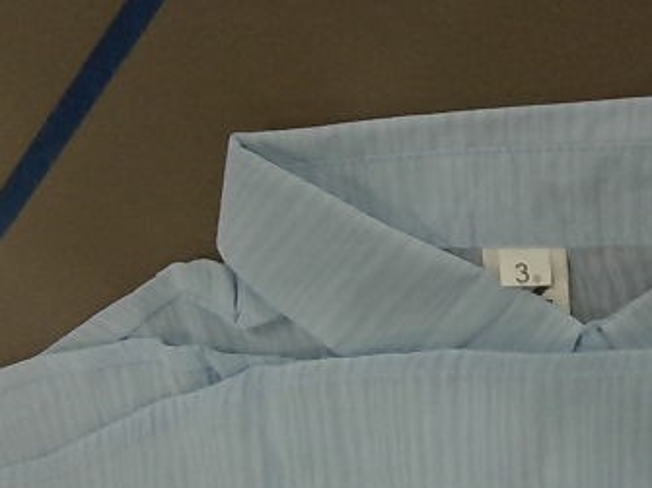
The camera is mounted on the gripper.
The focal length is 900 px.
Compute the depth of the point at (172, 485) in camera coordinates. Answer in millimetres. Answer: 328 millimetres.
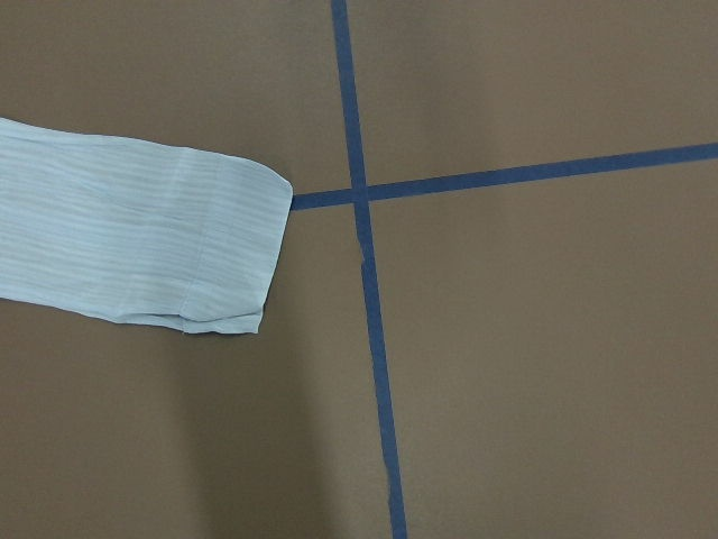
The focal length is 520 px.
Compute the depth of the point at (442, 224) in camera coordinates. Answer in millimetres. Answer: 345 millimetres.
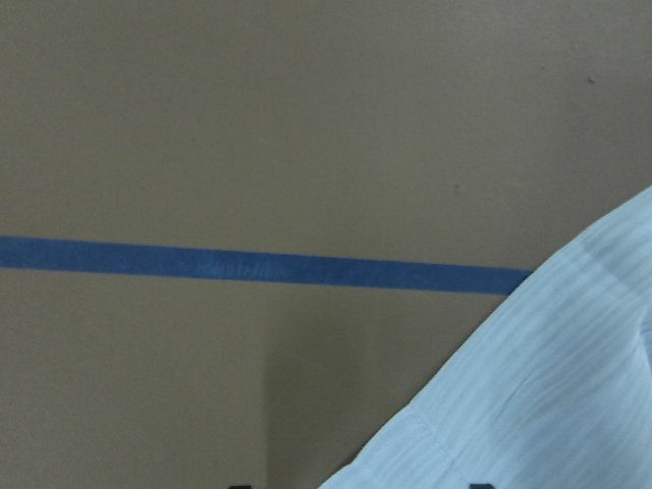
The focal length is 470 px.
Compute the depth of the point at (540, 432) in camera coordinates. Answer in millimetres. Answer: 168 millimetres.
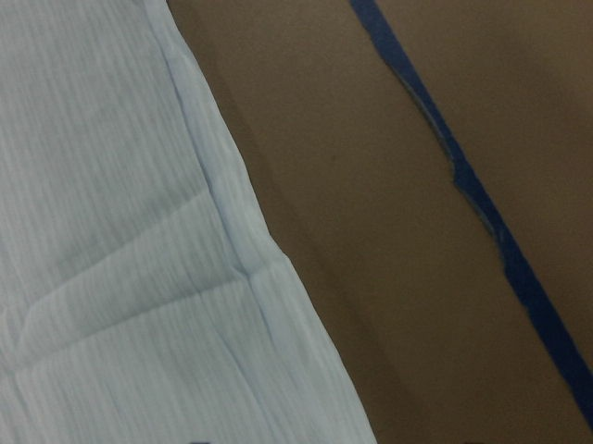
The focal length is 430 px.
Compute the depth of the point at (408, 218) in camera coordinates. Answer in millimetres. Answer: 183 millimetres.
